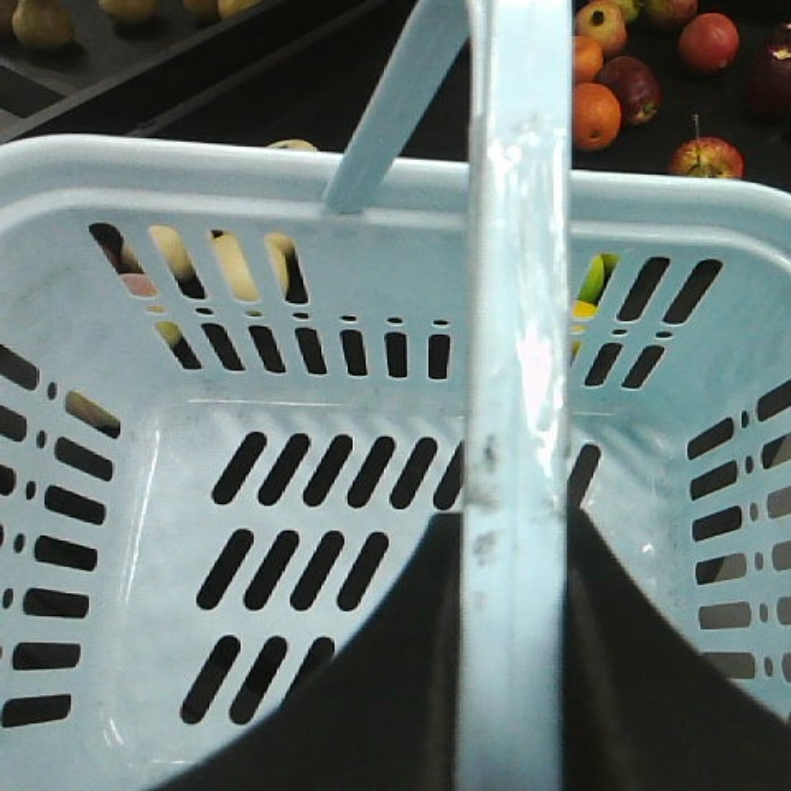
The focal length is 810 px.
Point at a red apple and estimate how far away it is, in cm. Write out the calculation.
Pixel: (709, 42)
Edge pixels: (678, 43), (739, 43)
Apparent size = 739 − 678 = 61 px
Actual size ≈ 8.5 cm
Distance from the camera = focal length × actual size ÷ apparent size = 810 × 8.5 ÷ 61 = 112.9 cm
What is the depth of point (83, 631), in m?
0.296
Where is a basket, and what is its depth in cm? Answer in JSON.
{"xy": [233, 460], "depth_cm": 33.9}
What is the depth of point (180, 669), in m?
0.309
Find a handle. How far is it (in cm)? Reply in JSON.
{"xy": [521, 37], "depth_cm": 11.4}
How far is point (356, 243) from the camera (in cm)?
24.8
